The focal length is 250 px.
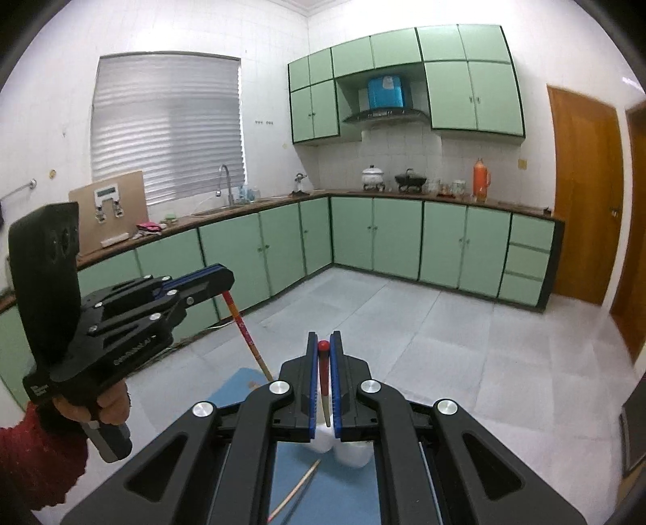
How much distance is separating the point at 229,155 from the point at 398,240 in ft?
5.677

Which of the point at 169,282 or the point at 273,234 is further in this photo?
the point at 273,234

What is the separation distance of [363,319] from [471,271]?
98.6 centimetres

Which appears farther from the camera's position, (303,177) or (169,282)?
(303,177)

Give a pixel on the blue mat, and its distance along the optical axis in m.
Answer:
(246, 381), 0.574 m

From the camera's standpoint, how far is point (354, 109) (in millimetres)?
2253

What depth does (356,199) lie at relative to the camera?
7.295 feet

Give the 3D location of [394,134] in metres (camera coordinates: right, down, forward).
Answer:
(0.754, -1.477, 2.238)

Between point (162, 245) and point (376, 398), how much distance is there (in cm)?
153.0

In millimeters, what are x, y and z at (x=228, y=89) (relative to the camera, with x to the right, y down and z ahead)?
(-900, -1775, 1749)

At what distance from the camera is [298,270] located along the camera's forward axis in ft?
7.316

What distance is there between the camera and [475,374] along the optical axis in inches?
42.97

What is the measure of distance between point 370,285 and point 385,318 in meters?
0.541

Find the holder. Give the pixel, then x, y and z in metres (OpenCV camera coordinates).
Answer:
(349, 455), at (0.045, 0.302, 0.334)

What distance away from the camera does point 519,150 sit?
1.518 metres

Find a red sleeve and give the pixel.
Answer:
(44, 456)

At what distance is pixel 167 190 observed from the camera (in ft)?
5.304

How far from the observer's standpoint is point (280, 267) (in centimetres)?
204.1

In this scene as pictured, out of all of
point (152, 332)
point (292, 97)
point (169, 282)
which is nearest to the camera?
point (152, 332)

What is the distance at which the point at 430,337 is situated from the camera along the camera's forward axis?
1450 mm
